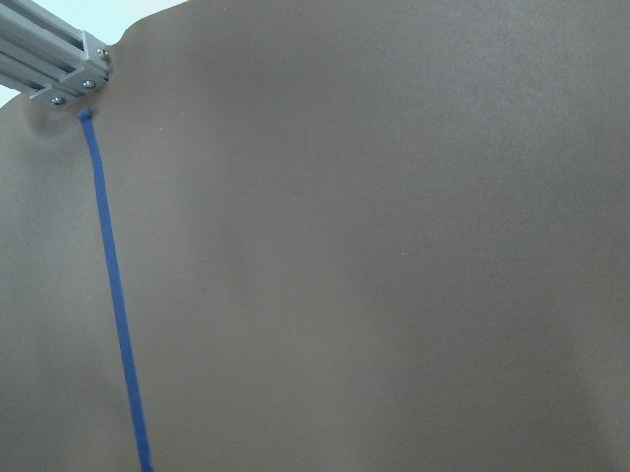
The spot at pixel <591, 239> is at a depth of 24 cm.
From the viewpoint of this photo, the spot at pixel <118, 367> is 35 cm away.
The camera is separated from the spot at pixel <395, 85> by 29 cm.
